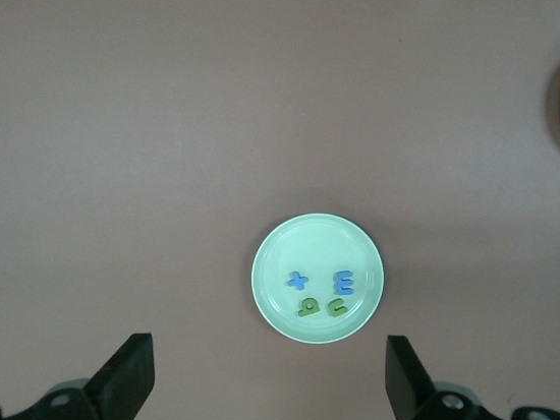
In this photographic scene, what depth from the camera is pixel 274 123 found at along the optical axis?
1.995 ft

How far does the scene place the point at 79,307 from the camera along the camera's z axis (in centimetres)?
62.7

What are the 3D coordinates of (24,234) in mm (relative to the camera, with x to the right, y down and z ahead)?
(-395, 38, 621)

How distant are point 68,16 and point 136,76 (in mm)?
135

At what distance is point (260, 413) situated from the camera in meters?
0.634

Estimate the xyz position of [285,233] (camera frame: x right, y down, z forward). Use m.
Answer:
(0.009, 0.036, 0.608)

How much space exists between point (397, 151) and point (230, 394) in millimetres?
468

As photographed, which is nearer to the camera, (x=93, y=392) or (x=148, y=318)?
(x=93, y=392)

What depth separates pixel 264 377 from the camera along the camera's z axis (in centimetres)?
63.0

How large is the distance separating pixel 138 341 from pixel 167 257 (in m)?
0.494

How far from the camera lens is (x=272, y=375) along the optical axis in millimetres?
630

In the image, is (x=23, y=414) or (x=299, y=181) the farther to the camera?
(x=299, y=181)

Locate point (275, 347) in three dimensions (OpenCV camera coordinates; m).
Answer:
(-0.007, 0.218, 0.628)

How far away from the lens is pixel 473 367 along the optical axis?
0.625 m

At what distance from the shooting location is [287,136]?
609 millimetres

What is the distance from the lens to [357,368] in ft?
2.060

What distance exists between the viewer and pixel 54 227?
0.620 meters

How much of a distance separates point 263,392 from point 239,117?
1.431 ft

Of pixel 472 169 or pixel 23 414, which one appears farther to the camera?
pixel 472 169

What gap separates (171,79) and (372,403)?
60.1cm

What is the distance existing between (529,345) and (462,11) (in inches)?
21.39
